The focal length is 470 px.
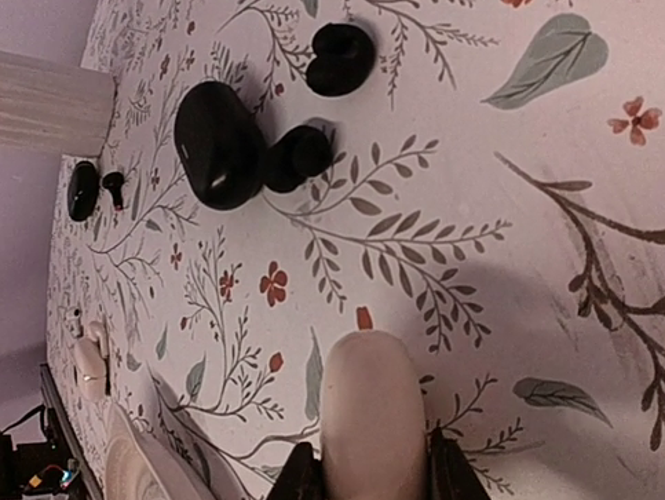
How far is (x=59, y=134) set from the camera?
1.168 ft

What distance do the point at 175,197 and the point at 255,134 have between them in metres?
0.097

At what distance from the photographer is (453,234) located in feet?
0.387

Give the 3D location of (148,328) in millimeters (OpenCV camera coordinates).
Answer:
(-114, 49, 273)

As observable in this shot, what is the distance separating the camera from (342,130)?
15.1 cm

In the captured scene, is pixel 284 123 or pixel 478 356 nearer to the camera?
pixel 478 356

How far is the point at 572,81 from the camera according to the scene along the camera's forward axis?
0.308 ft

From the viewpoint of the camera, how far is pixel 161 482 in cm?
19.3

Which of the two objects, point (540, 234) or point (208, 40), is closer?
point (540, 234)

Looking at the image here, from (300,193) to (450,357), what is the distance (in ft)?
0.263

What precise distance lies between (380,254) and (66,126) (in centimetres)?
34.5

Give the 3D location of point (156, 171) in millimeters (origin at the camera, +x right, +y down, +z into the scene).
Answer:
(-110, -47, 276)

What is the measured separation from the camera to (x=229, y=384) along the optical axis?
198 mm

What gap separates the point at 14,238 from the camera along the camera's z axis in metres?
0.615

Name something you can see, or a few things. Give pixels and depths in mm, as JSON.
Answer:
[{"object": "black oval case", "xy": [218, 143], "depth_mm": 170}, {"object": "closed white pebble-shaped charging case", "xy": [373, 423], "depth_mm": 86}]

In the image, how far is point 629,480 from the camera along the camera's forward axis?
7.9 cm

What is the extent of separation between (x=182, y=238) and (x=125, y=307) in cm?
10.7

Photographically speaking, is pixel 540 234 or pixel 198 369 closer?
pixel 540 234
